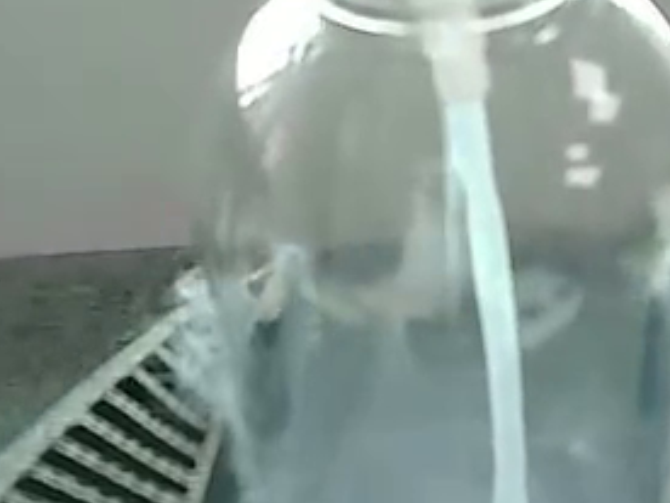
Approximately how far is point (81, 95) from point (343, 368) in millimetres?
392

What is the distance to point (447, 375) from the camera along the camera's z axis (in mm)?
108

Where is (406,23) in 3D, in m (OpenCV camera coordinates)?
(0.006, -0.020, 0.093)

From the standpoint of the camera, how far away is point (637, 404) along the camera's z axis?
0.353ft

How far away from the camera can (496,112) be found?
96 millimetres

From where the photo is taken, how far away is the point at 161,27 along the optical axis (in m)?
0.48

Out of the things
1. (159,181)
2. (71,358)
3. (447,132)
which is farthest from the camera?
(159,181)

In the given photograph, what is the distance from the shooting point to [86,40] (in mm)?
467

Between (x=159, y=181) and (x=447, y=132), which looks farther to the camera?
(x=159, y=181)

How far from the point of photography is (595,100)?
0.10 meters

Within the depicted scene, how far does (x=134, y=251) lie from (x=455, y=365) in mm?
433

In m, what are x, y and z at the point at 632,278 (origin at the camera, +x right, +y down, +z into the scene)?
(0.028, 0.002, 0.105)

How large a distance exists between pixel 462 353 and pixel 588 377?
0.01 meters

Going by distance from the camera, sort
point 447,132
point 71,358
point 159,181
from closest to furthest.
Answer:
1. point 447,132
2. point 71,358
3. point 159,181

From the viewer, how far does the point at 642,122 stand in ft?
0.33

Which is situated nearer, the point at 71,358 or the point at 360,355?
the point at 360,355

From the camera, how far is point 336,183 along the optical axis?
0.10 meters

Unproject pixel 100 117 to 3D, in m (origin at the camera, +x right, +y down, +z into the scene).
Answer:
(-0.104, -0.059, 0.486)

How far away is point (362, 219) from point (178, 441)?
0.094ft

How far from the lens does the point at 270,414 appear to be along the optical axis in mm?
115

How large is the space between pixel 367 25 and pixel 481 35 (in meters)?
0.01
